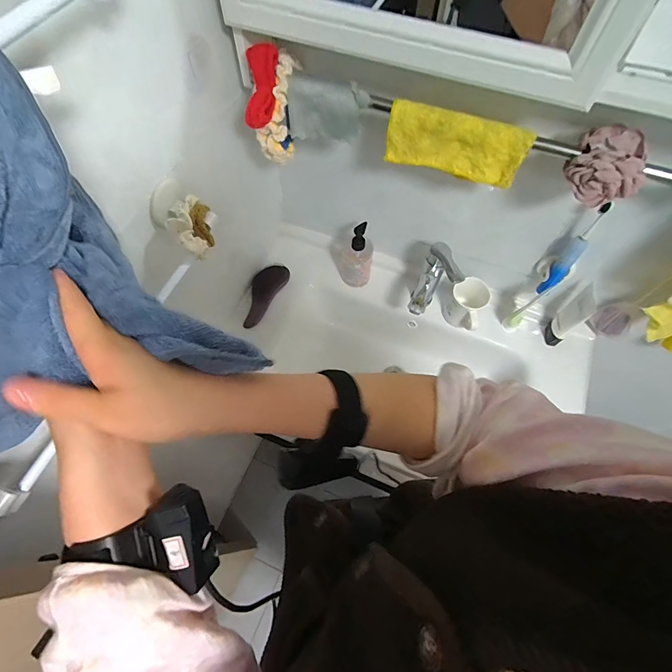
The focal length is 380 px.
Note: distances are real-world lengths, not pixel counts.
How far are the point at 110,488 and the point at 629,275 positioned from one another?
870 millimetres

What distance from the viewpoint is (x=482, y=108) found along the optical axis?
25.20 inches

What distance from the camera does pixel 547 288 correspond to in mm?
795

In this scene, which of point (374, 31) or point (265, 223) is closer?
point (374, 31)

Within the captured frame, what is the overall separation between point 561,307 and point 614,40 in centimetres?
56.6

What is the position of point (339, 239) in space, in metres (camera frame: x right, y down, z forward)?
(0.009, -0.242, 0.968)

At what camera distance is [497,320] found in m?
0.915

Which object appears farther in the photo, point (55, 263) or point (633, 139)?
point (633, 139)

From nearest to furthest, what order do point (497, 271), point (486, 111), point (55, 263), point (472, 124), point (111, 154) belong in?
point (55, 263), point (111, 154), point (472, 124), point (486, 111), point (497, 271)

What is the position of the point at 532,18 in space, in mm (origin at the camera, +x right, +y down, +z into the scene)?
(352, -569, 690)

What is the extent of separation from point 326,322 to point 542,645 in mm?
869

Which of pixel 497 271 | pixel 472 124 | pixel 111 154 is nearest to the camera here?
pixel 111 154

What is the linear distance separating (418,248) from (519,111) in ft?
1.158

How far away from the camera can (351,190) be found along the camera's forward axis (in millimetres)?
874

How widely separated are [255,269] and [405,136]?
1.609ft

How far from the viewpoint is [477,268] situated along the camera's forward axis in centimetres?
90.2

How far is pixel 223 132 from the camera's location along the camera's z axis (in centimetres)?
66.7

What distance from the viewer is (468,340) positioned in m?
0.906

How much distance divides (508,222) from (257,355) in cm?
69.1

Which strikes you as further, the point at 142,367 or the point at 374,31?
the point at 374,31

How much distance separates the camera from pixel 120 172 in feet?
1.621

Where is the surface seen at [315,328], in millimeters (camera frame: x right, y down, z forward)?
(-54, -19, 995)

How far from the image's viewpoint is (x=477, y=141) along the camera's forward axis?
1.786 feet
